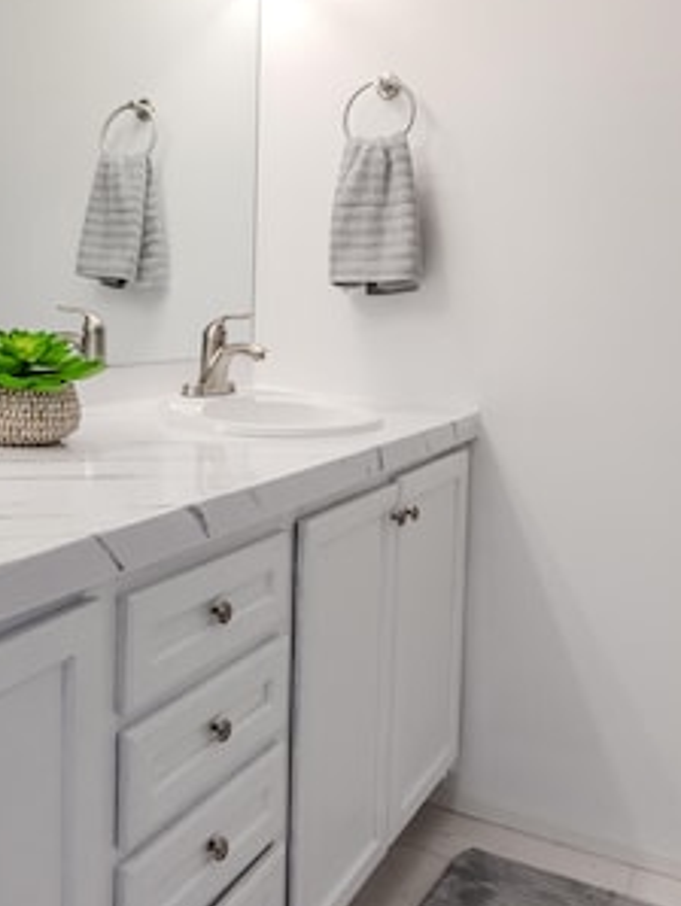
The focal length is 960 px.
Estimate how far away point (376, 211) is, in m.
1.922
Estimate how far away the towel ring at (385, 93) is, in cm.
196.7
